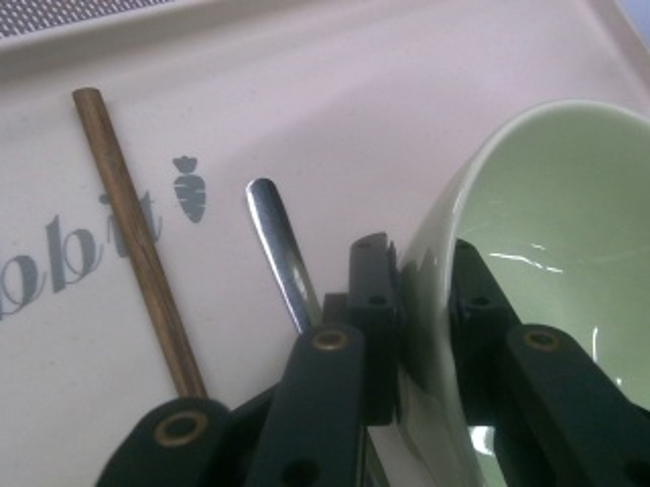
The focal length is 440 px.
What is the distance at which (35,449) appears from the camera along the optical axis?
101mm

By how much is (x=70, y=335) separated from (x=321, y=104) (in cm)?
10.2

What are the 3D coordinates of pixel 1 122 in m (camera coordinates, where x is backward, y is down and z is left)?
(-0.117, -0.030, 0.081)

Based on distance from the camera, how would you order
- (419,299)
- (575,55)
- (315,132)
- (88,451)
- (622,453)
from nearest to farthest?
1. (622,453)
2. (419,299)
3. (88,451)
4. (315,132)
5. (575,55)

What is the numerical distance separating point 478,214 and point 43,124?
0.432 feet

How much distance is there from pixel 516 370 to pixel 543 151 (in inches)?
3.31

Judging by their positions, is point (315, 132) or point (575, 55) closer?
point (315, 132)

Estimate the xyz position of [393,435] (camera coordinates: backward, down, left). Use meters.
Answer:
(-0.123, 0.054, -0.019)

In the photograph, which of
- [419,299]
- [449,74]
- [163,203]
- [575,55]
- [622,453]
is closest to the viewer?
[622,453]

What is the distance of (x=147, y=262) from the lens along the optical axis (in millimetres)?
118

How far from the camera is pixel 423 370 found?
78 millimetres

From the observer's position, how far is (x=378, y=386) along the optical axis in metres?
0.074

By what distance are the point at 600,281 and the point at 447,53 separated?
112mm

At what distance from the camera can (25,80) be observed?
0.392 feet

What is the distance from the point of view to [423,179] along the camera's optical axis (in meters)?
0.161

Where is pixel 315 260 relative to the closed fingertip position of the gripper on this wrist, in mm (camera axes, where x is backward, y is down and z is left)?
(-25, -1, 23)

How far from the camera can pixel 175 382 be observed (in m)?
0.114

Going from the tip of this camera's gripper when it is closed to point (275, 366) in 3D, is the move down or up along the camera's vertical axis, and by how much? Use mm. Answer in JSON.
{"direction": "down", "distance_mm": 28}

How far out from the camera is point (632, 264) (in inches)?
5.17

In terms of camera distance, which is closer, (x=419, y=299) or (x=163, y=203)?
(x=419, y=299)

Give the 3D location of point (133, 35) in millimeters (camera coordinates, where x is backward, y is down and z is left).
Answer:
(-130, -59, 54)

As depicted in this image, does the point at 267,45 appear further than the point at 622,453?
Yes

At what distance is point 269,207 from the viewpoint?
0.136 m

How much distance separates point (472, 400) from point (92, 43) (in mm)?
130

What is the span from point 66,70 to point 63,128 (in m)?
0.017

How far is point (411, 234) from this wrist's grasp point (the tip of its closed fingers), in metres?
0.043

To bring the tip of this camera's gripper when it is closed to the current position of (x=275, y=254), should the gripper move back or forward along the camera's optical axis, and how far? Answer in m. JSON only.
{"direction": "forward", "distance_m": 0.021}
